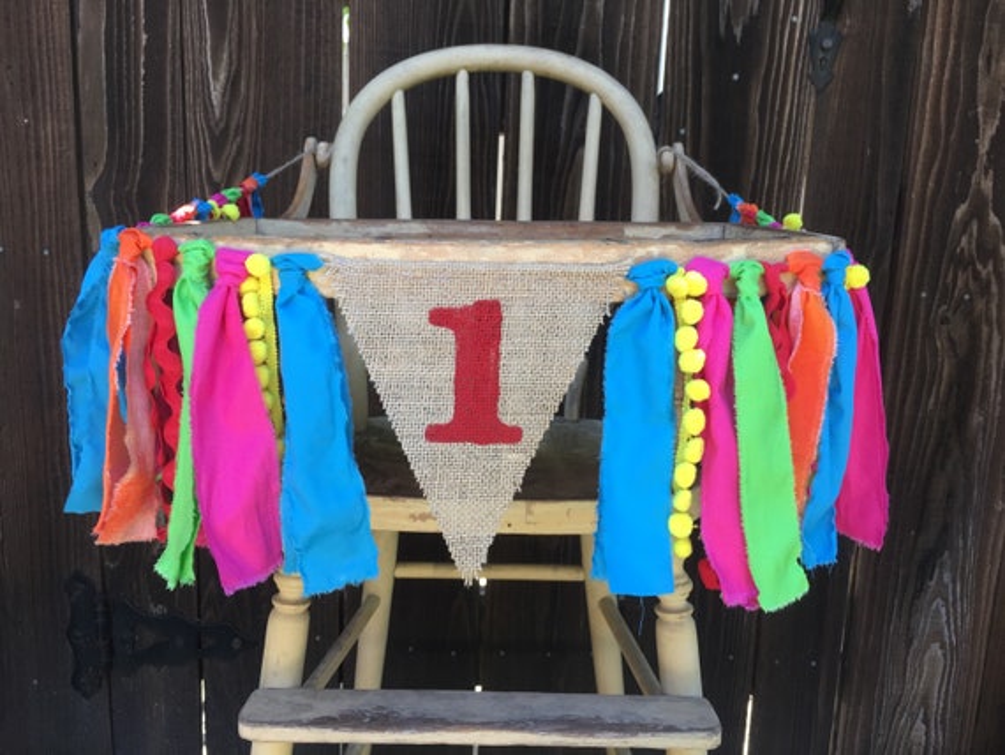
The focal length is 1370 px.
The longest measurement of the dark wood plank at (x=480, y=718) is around 0.326 m.
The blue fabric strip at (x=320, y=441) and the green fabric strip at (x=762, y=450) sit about 0.289 m from each other.
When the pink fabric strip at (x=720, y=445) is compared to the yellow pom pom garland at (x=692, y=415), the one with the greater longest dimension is the pink fabric strip.
